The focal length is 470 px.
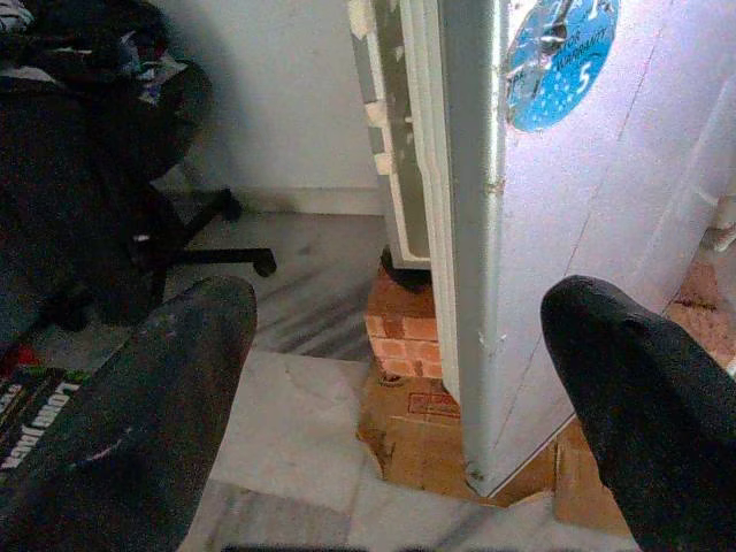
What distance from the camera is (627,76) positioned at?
258 mm

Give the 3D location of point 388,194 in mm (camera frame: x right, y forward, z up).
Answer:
(27, 731, 127)

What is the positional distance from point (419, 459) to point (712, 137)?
646 mm

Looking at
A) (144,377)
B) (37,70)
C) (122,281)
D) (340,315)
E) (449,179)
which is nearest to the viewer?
(144,377)

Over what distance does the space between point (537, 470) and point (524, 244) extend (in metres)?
0.634

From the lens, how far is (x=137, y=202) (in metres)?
0.814

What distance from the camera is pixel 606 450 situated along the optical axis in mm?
79

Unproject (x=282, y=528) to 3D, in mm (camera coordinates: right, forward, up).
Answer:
(-150, 794, -426)

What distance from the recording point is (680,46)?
280 mm

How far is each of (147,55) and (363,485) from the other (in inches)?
37.58

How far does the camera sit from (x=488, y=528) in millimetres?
742

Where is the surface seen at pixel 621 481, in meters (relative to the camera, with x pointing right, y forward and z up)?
(0.040, 0.075, -0.033)

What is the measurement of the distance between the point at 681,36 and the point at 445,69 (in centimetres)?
15.8

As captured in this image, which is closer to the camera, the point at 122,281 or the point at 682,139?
the point at 682,139

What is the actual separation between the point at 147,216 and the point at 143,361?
2.802 feet

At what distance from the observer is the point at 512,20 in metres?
0.191

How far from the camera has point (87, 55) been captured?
777 millimetres

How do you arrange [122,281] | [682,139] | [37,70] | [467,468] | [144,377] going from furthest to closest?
[122,281]
[37,70]
[467,468]
[682,139]
[144,377]

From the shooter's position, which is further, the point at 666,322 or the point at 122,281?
the point at 122,281

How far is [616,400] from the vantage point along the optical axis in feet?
0.244

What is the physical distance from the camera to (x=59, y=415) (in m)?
0.061

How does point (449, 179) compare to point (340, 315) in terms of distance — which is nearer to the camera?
point (449, 179)

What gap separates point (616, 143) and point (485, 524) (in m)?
0.659
